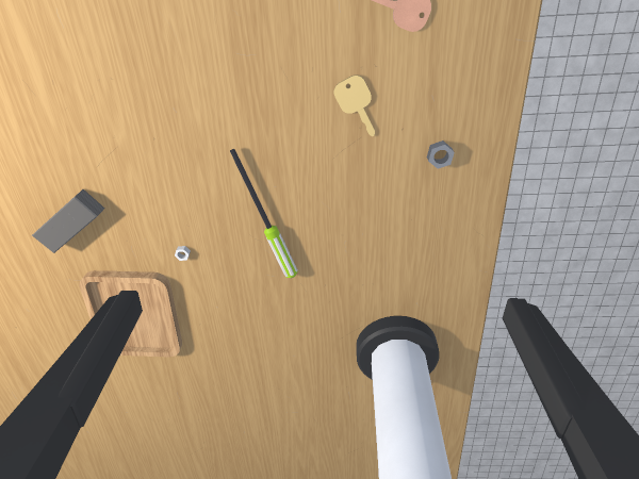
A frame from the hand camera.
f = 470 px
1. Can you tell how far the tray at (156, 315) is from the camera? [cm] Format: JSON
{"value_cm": 51.0}
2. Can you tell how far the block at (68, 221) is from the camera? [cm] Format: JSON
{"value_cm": 43.3}
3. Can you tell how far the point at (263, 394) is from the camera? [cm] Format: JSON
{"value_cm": 57.5}
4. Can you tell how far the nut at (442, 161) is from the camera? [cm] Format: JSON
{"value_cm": 40.1}
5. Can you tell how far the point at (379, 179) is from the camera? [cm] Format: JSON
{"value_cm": 41.9}
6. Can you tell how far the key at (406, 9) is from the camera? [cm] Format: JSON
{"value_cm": 34.4}
